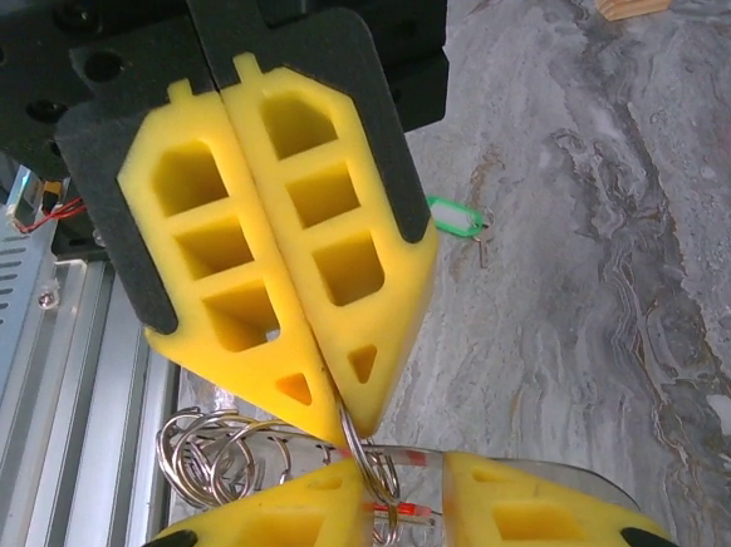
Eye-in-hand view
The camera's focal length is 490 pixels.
how far ahead along the gripper direction is the green key at pixel (454, 218)
Use inches. Return JSON.
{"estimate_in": 9.6}
If you want to line up with the green key at pixel (454, 218), is it a left or a right move? Return JSON.
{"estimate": "right"}
